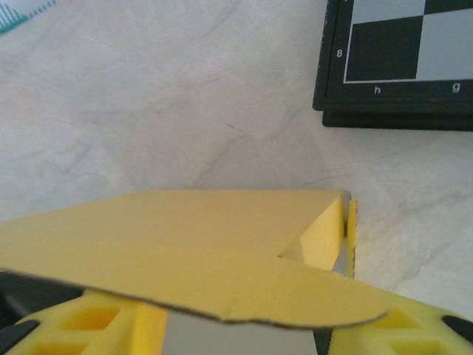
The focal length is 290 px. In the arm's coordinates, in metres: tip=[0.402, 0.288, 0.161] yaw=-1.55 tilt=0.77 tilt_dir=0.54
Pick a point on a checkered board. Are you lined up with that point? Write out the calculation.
Checkered board: pixel (396, 55)
Where the gripper would land, going straight down: (319, 256)
Offset right in the image ~ 0.063 m
Offset up in the image ~ 0.124 m
Image right, in the arm's axes = (cos(yaw), sin(yaw)) = (cos(-1.55), sin(-1.55)) = (0.021, -1.000)
Image up, in the arm's axes = (-sin(yaw), cos(yaw)) = (1.000, 0.021)
Move = offset right * image right + offset up * image up = 0.063 * (0.021, -1.000) + 0.124 * (1.000, 0.021) = (0.125, -0.060) m
New position = tip + move = (0.402, 0.288) + (0.125, -0.060) = (0.527, 0.228) m
Distance to move = sqrt(0.125**2 + (-0.060)**2) = 0.139 m
Lined up (within 0.02 m)? 0.139 >= 0.02, so no
